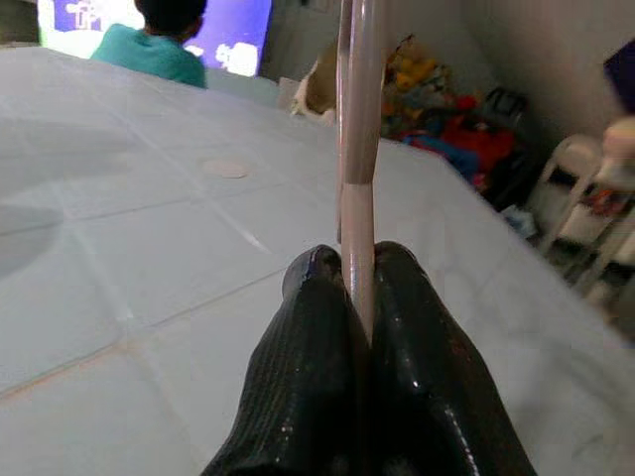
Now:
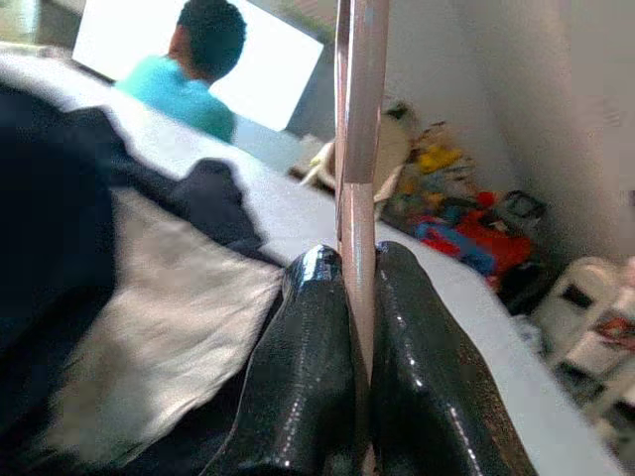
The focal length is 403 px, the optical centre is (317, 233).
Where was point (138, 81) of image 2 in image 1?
[109, 50]
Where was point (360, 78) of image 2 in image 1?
moved
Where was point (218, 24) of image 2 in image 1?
out of view
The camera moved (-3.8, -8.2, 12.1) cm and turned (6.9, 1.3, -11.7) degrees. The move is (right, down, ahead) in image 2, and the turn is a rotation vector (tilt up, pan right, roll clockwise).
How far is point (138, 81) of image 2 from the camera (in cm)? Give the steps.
In image 1: (109, 50)
Lens distortion: small
Corrected for the turn = (109, 50) rotated by (-6.9, -1.3, 11.7) degrees = (144, 67)
Disparity in y = 67 − 81 = -14 px
Pixels from centre = 67 − 233 = -166 px
Depth = (focal length × move down − pixels from centre × move ahead) ÷ disparity = (403 × (-8.2) − (-166) × 12.1) ÷ (-14) = (-3304.6 − (-2008.6)) ÷ (-14) = -1296 ÷ (-14) = 92.6 cm
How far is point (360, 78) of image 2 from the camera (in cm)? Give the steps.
In image 1: it moved, so can't triangulate
Estimated depth ≈ 8.5 cm
